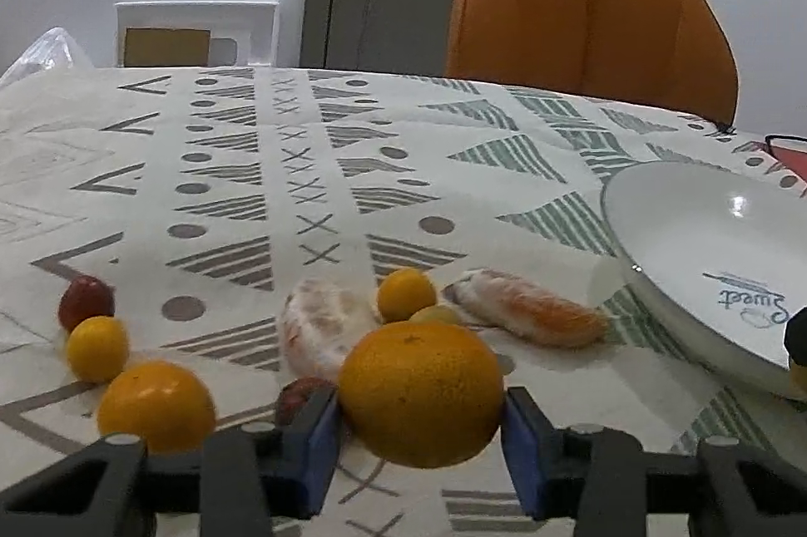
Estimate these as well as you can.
Suppose the red fruit near (91, 297) gets nudged to the right in the picture; would it end up more centred?
1: yes 2: no

1

A time-of-flight sensor at the camera times light round trips. Which gives the longer round trip: the orange near (419, 387) or the red fruit near (91, 297)?
1: the red fruit 2: the orange

1

If the red fruit near (91, 297) were put where the orange near (419, 387) is and the orange near (419, 387) where the red fruit near (91, 297) is, would the orange near (419, 387) be moving toward the camera?
1: no 2: yes

1

Panning which way, right or left, would be a mistake if you want the red fruit near (91, 297) centred in the shot?
1: right 2: left

1

If the robot collected items in top-down order as shown in the photo, which of the red fruit near (91, 297) or the orange near (419, 387) would be collected later?
1: the red fruit 2: the orange

2

